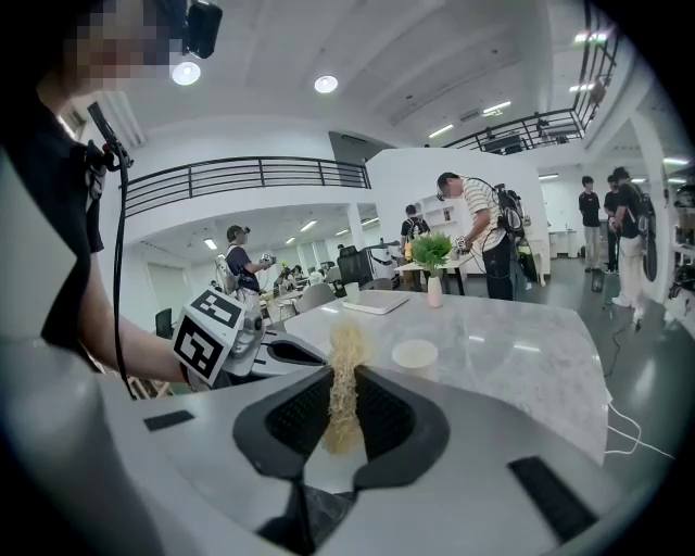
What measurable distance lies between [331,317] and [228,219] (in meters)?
3.491

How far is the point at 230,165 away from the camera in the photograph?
253.0 centimetres

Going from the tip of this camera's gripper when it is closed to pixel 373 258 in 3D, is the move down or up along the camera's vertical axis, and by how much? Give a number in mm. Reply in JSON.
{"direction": "up", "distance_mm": 565}

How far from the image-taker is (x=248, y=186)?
2774mm

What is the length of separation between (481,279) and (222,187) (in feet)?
18.014

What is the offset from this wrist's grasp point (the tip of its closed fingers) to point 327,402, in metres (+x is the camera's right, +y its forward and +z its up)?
(-0.006, -0.013, -0.025)

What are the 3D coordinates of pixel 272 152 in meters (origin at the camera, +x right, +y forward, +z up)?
(-1.722, 2.969, 2.984)

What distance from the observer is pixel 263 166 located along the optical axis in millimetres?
2894

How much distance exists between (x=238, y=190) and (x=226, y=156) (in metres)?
0.952

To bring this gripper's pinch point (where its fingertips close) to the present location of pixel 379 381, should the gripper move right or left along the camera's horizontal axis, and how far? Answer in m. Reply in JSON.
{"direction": "right", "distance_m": 0.024}

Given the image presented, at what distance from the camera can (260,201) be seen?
2840 mm

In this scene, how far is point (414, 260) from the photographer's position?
0.589 m

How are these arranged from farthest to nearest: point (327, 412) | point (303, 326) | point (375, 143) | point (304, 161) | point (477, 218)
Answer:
1. point (375, 143)
2. point (304, 161)
3. point (477, 218)
4. point (303, 326)
5. point (327, 412)

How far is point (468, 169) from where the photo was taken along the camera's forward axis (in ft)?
7.686

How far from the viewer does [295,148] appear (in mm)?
3260

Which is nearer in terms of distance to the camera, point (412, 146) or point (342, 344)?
point (342, 344)

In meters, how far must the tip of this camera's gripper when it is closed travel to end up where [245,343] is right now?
0.120

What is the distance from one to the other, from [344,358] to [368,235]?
505.6 centimetres

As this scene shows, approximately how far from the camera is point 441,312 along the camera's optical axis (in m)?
0.547

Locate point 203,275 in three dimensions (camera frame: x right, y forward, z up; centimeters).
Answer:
(-409.7, 379.7, 22.8)

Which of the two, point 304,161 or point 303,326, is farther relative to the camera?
point 304,161

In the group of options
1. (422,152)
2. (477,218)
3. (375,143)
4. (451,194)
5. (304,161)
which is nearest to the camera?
(477,218)

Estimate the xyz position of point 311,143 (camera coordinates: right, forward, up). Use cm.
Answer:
(-94.6, 346.5, 362.6)

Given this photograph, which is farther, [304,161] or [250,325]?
[304,161]

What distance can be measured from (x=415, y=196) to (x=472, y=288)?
229.7cm

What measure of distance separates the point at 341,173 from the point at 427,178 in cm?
220.9

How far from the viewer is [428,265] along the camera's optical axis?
0.565 metres
